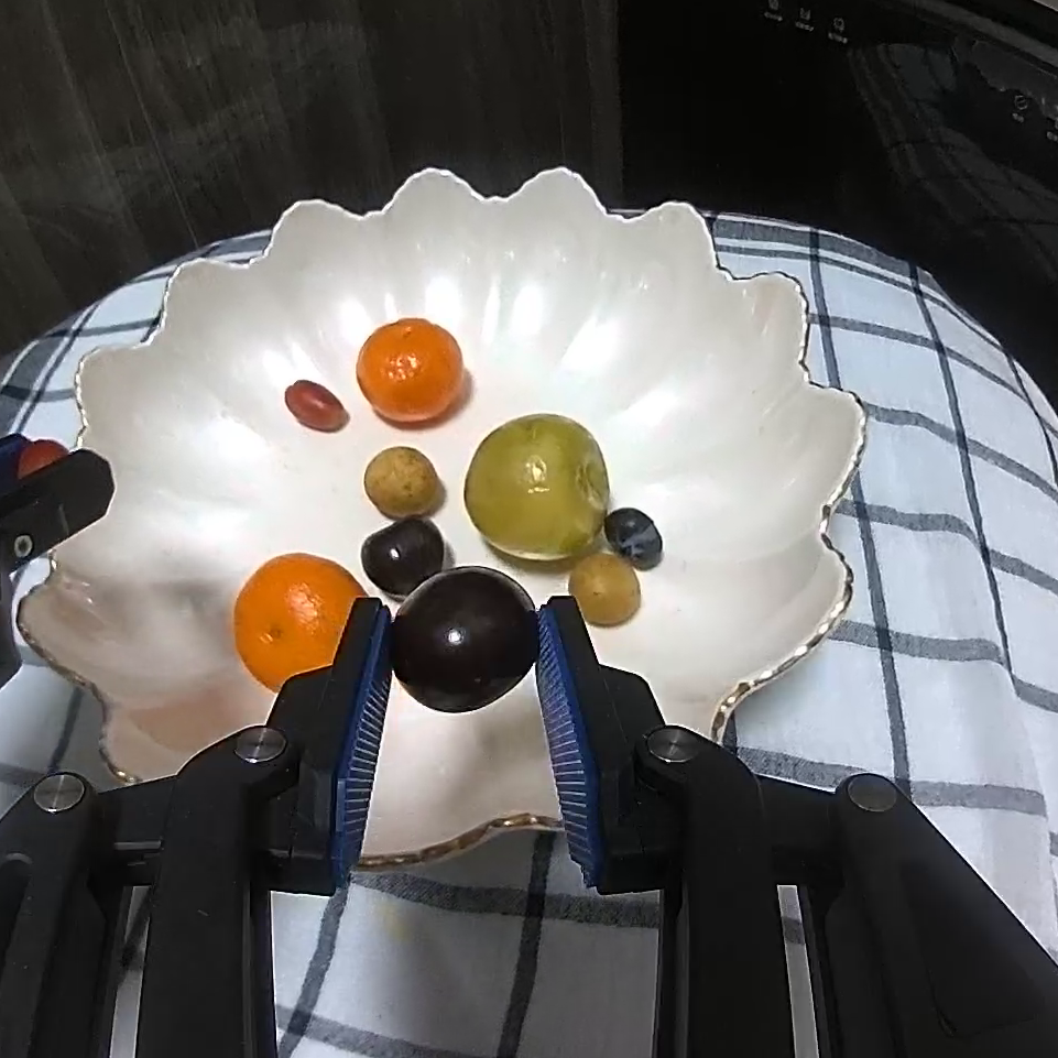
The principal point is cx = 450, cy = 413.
<question>What translation vector, in cm, points from the camera to the dark plum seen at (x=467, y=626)? Axes: x right, y down, z forward.</question>
<answer>(0.1, 3.3, 11.2)</answer>
